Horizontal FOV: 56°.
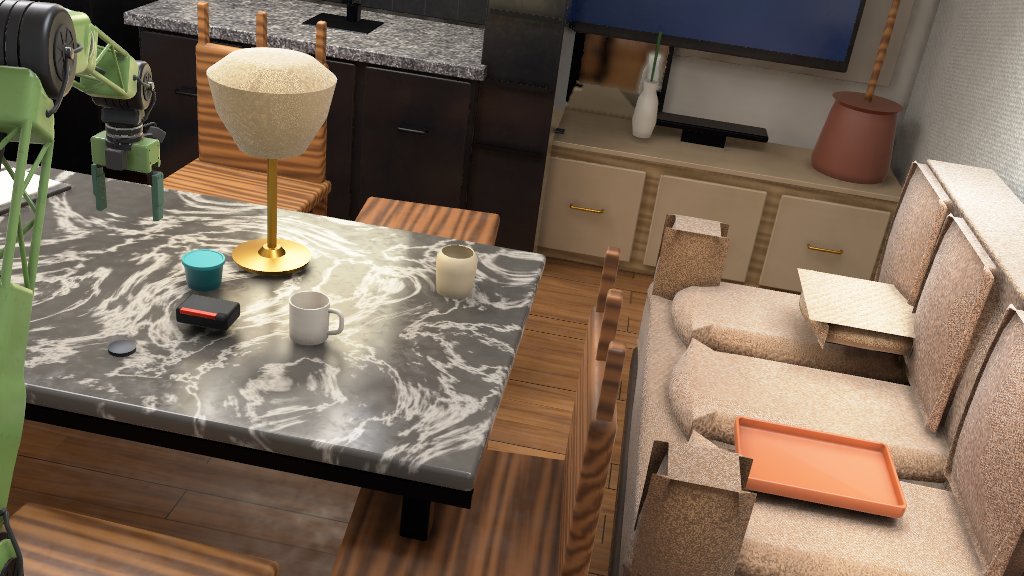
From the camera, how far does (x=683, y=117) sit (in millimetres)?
4433

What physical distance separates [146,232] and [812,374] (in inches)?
75.06

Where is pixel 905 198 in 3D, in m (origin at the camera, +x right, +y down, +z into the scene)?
(1.284, -0.292, 3.148)

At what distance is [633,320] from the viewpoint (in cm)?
403.9

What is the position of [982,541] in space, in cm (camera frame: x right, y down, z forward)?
(104.8, 56.5, 215.0)

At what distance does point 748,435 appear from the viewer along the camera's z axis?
2422 mm

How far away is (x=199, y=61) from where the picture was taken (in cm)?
353.8

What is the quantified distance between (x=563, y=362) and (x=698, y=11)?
1.69 m

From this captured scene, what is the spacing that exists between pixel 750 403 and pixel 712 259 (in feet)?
2.37

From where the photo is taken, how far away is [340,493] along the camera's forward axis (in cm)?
284.7

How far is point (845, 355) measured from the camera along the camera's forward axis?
296.4 centimetres

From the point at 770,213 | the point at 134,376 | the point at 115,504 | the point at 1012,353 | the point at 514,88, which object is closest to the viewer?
the point at 134,376

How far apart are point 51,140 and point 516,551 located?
47.11 inches

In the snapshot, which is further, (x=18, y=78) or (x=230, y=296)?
(x=230, y=296)

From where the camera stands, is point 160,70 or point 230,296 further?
point 160,70

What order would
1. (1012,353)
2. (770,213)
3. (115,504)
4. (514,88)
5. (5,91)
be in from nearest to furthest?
(5,91) → (1012,353) → (115,504) → (514,88) → (770,213)

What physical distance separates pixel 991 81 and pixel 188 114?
3206 millimetres

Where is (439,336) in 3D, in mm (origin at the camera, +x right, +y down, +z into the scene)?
(-170, 114, 2258)

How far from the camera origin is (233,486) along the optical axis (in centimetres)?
282.0

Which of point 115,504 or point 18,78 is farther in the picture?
point 115,504

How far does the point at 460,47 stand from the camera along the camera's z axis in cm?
416.0

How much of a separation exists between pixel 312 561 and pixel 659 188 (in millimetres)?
2336

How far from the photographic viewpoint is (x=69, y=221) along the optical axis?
101.23 inches
